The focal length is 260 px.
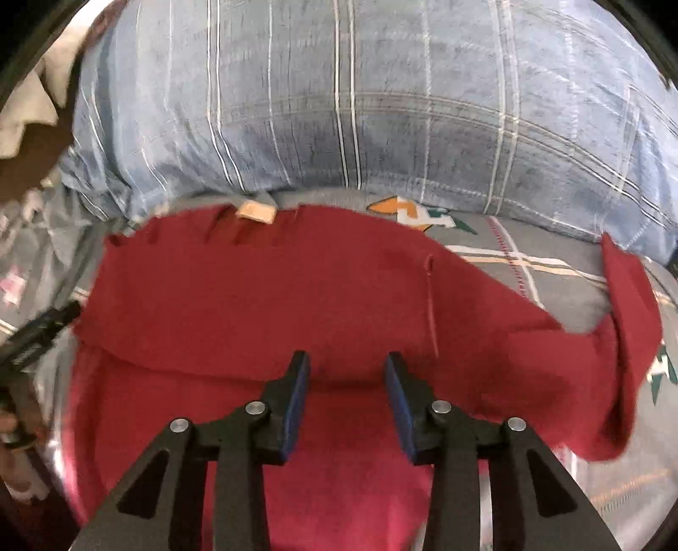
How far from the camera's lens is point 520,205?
0.683ft

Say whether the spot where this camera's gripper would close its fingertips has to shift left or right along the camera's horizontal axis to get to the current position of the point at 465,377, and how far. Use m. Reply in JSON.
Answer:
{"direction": "right", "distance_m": 0.061}

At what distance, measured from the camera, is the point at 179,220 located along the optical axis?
0.244m

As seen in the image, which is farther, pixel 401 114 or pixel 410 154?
pixel 410 154

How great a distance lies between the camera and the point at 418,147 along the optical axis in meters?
0.208

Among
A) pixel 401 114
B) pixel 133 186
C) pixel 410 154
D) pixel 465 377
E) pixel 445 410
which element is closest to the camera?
pixel 445 410

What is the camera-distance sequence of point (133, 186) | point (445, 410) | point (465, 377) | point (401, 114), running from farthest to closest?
point (133, 186) → point (401, 114) → point (465, 377) → point (445, 410)

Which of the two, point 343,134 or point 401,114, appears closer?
point 401,114

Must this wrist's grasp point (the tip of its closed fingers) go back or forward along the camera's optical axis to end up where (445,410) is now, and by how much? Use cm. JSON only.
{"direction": "back", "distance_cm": 5.8}

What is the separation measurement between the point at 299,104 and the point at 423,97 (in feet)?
0.381

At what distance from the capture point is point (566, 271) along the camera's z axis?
168 mm

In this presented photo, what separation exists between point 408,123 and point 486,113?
7.4 cm

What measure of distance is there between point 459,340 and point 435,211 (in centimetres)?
14.9

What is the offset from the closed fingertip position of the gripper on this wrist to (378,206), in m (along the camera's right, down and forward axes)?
(0.032, -0.113, 0.105)

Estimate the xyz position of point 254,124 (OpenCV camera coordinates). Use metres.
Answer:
(-0.092, -0.171, 0.222)

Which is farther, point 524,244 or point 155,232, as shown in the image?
point 155,232

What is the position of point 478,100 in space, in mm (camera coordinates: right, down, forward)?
(118, -163, 160)

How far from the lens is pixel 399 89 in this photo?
6.89 inches

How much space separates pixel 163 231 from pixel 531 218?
0.393 metres

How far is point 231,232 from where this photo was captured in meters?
0.230

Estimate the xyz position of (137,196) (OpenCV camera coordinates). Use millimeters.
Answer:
(-353, -157, 324)

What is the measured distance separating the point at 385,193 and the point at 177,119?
27.3cm

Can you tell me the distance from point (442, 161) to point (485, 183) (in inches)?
1.87

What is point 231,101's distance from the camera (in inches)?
8.15

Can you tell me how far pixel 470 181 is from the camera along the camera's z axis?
21.4cm

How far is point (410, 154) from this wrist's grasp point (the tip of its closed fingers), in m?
0.194

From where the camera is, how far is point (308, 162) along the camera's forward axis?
0.819ft
